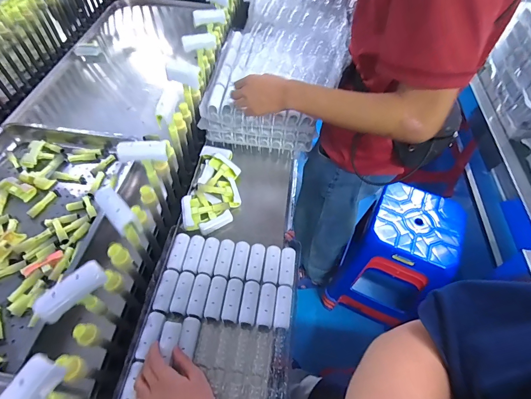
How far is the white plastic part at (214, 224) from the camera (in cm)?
70.6
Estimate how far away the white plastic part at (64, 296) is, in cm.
37.1
